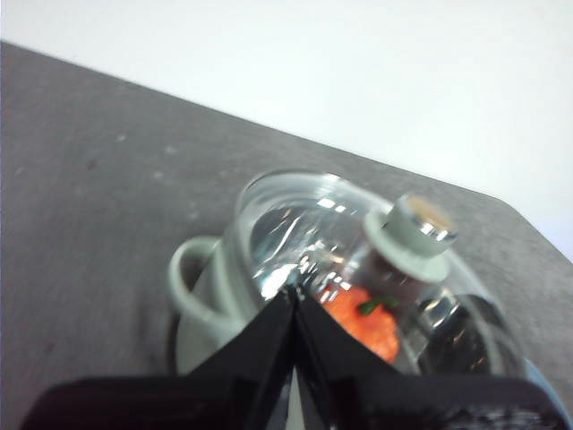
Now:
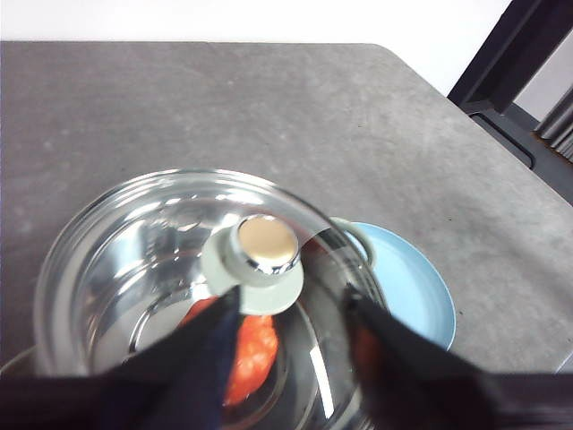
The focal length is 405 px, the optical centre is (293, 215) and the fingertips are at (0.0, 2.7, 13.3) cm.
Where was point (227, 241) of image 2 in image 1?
[395, 207]
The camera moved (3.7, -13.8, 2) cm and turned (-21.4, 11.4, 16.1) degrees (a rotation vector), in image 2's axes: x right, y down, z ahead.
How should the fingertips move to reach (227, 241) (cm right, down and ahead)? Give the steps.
In image 1: (395, 207)
Lens distortion: small
Corrected for the turn = (395, 207) rotated by (21.4, -11.4, -16.1) degrees = (289, 32)
Disparity in y = 32 - 241 = -209 px
Pixels from centre = 32 - 215 = -183 px
Depth = (focal length * move down - pixels from centre * move ahead) / disparity = (405 * (-13.8) - (-183) * 2) / (-209) = (-5589 - (-366)) / (-209) = -5223 / (-209) = 25.0 cm
Right of the camera = (x - centre x) * depth / focal length = (227 - 293) * 25.0 / 405 = -4.1 cm
Down from the camera = (y - centre y) * depth / focal length = (241 - 215) * 25.0 / 405 = 1.6 cm
Offset = (right, down, depth) - fingertips = (-4.1, 1.6, 25.0) - (0.0, 2.7, 13.3) = (-4.1, -1.1, 11.7) cm
Between the fingers? no
